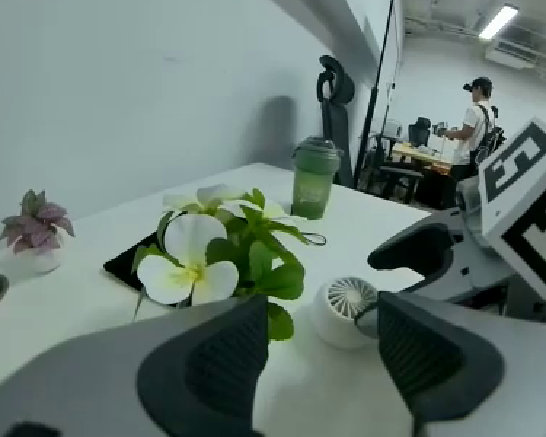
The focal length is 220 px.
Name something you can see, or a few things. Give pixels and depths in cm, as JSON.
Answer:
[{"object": "fan", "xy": [347, 309], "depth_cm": 19.2}]

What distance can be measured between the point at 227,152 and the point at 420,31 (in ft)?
15.773

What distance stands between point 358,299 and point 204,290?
0.495 ft

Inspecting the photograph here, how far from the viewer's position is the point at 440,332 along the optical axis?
0.172ft

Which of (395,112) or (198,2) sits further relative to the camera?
(395,112)

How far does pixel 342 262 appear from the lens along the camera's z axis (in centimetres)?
31.8

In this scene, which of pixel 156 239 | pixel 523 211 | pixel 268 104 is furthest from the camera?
pixel 268 104

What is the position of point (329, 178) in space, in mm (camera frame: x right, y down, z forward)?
(102, -72, 383)

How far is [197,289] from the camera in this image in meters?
0.119

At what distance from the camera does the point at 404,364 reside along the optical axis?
0.228 feet

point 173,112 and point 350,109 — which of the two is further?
point 350,109

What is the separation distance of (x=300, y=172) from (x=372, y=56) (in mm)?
1625

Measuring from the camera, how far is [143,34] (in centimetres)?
34.2

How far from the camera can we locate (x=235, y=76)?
1.947ft

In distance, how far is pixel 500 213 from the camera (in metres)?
0.071

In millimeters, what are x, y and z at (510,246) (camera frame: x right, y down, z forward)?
(111, 18, 68)

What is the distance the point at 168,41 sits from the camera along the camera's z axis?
0.391 m

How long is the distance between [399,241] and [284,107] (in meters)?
0.847
